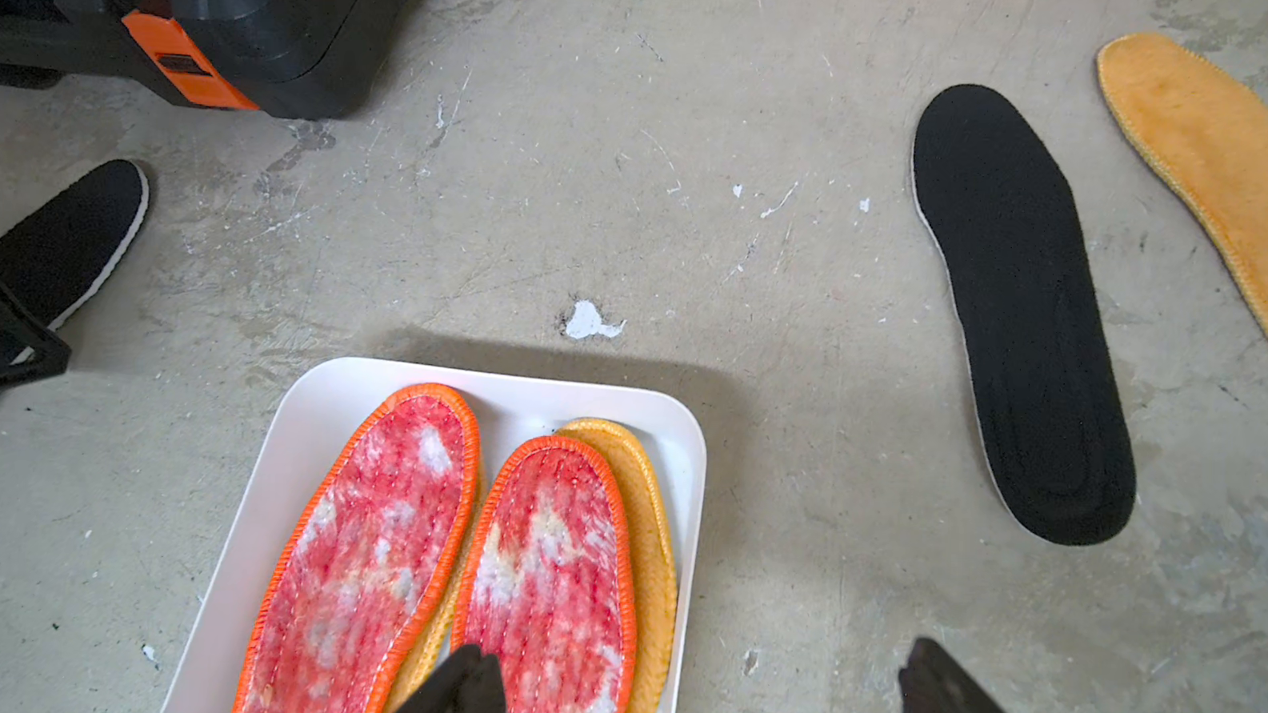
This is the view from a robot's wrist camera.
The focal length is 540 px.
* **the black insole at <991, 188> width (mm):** 68
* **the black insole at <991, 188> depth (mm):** 291
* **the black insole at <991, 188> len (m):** 0.240
